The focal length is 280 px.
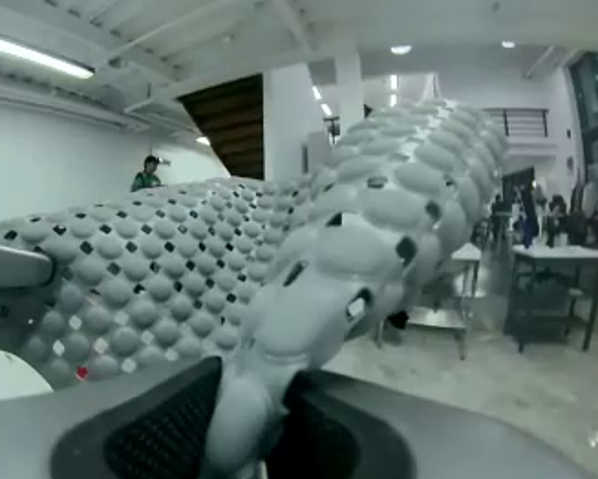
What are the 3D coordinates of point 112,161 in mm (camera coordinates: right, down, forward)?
(-2924, -1232, 3610)

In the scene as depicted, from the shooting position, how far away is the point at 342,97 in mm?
2402

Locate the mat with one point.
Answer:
(335, 256)

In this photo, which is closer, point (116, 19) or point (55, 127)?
point (116, 19)

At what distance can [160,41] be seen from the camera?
7.127 feet

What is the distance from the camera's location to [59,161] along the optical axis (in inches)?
109.65

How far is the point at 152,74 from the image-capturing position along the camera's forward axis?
2.469 metres

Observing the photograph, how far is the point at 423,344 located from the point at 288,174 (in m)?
2.333

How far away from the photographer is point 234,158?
4190mm

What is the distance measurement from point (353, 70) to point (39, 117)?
3902 millimetres

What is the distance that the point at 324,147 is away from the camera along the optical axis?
12.905 feet

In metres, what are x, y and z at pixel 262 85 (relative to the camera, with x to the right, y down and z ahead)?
(-0.405, -1.923, 3.100)

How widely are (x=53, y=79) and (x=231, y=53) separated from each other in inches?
91.51

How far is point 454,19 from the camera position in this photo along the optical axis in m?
2.078

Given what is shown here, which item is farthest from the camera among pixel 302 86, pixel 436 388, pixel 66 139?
pixel 302 86

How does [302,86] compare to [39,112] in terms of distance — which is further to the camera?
[302,86]

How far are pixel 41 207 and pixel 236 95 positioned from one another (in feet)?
9.973

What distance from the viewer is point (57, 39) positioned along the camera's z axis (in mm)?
1645
